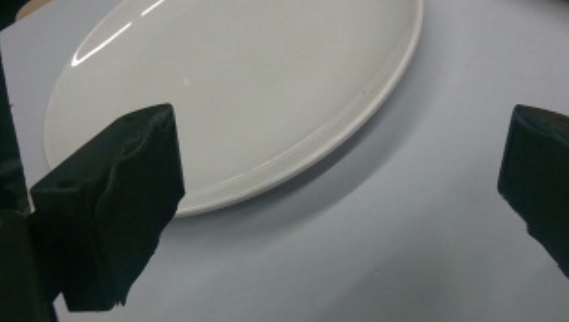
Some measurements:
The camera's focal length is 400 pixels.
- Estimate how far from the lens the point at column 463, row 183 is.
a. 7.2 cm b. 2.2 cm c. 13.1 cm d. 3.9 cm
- c
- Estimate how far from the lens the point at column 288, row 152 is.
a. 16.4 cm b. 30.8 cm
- a
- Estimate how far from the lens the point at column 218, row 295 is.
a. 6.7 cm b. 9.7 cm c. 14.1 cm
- c
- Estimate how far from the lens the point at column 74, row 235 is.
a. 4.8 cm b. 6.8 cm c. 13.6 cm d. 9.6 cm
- b
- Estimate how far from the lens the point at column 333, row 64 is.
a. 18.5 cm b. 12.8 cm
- a
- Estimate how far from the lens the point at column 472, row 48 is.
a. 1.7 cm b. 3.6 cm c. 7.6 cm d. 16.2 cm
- d
